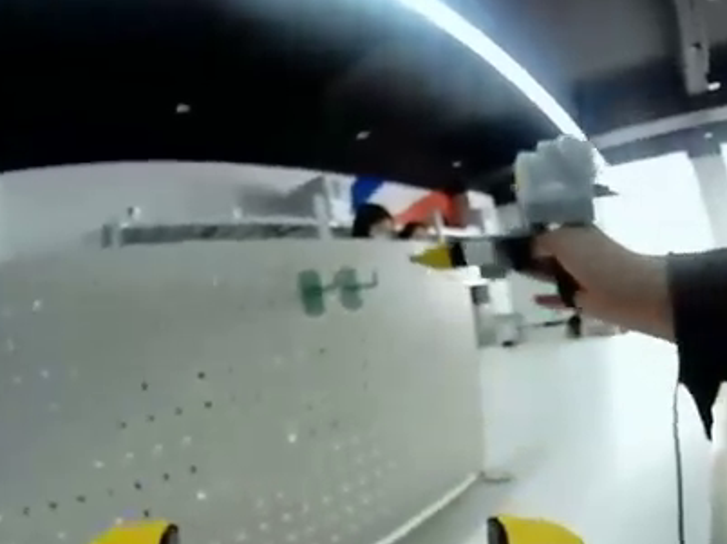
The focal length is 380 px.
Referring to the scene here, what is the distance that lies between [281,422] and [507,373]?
1.144 metres

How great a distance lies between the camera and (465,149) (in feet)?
13.461

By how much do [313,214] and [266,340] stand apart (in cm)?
287.0

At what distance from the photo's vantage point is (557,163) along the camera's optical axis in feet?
0.893

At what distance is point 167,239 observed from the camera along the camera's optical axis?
2.251 metres

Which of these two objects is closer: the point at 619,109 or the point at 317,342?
the point at 317,342

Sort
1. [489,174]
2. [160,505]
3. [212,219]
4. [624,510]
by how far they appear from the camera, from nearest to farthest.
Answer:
[160,505]
[624,510]
[212,219]
[489,174]

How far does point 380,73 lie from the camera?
2.701 m

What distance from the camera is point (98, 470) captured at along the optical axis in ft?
0.691

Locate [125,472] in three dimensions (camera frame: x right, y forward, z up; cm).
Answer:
(-18.3, 22.5, -14.8)

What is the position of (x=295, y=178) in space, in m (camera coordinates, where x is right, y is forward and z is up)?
(-0.604, 3.456, 0.881)

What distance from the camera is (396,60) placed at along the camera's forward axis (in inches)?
102.37

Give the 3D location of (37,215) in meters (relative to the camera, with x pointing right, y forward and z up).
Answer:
(-2.209, 1.946, 0.523)

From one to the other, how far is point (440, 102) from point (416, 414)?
333.4 centimetres

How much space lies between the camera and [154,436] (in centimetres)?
24.9

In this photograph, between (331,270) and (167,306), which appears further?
(331,270)

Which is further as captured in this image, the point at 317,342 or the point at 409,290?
the point at 409,290

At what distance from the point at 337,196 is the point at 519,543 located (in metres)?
3.272

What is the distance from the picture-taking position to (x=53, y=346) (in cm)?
21.2

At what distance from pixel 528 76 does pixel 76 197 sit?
11.072 feet

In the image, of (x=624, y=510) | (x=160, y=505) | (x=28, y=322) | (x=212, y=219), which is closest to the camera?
(x=28, y=322)

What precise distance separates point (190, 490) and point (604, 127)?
502.5cm

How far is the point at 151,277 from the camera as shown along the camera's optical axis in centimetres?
27.8
